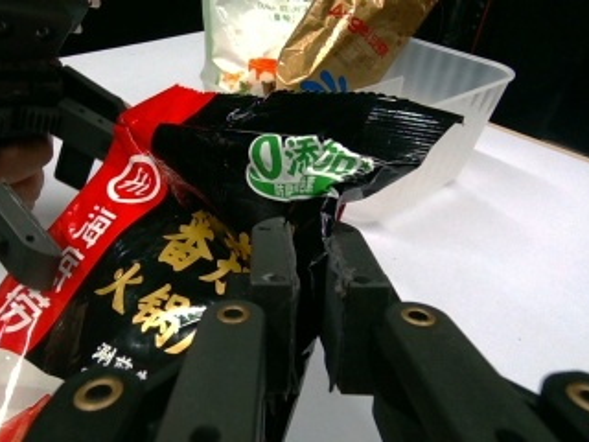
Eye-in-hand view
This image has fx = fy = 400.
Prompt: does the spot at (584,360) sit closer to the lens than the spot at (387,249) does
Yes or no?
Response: yes

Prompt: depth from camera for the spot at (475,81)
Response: about 12.3 inches

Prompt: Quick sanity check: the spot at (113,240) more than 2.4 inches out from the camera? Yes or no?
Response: yes

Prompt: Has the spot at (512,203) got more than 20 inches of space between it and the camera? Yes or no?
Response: no

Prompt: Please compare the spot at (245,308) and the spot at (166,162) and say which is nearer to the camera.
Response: the spot at (245,308)

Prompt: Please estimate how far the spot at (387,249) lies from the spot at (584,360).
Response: about 4.6 inches

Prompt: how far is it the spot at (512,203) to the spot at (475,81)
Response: about 3.9 inches

